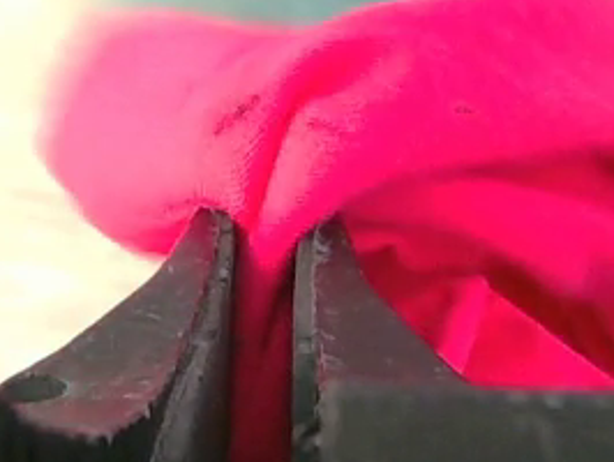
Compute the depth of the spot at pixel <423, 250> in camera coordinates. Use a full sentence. Seen from the camera, the spot at pixel <423, 250> lies at a depth of 147mm.
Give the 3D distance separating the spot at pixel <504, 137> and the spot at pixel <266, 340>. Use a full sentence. The spot at pixel <504, 137> and the spot at pixel <266, 340> are 73mm apart.
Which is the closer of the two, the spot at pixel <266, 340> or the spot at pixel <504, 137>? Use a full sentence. In the depth comparison of the spot at pixel <266, 340> and the spot at pixel <504, 137>, the closer one is the spot at pixel <266, 340>.
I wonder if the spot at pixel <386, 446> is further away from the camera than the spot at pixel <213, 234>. no
